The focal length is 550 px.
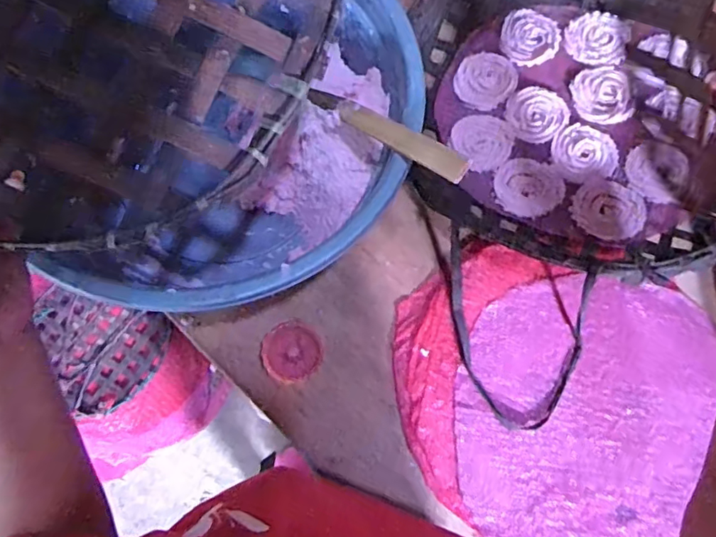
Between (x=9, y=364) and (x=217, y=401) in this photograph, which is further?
(x=217, y=401)

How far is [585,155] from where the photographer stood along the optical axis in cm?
65.6

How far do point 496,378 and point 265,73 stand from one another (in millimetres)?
399

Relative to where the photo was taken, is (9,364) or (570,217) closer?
(9,364)

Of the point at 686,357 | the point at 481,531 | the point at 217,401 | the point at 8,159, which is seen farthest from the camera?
the point at 217,401

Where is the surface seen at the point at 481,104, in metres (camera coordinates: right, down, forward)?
(0.154, -0.205, 0.684)

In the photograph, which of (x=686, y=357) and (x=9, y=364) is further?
(x=686, y=357)

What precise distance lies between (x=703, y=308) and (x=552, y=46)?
36.9 cm

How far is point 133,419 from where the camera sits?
1.22 meters

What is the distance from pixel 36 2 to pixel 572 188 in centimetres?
54.9

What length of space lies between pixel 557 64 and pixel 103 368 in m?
1.11

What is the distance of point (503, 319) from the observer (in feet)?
2.02

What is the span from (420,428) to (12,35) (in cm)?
48.2

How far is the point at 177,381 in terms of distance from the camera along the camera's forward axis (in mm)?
1296

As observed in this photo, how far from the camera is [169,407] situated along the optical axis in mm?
1280

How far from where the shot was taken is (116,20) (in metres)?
0.36

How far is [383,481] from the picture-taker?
0.56m

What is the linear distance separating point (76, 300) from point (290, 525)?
3.813ft

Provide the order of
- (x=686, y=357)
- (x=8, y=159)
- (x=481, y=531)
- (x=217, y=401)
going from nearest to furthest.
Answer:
(x=8, y=159) → (x=481, y=531) → (x=686, y=357) → (x=217, y=401)

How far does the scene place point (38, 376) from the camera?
37.9cm

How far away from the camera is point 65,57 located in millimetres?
351

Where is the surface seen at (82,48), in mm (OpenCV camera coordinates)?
(-178, -142, 354)

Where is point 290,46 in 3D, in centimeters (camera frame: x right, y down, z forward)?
(-4.7, -15.3, 37.7)
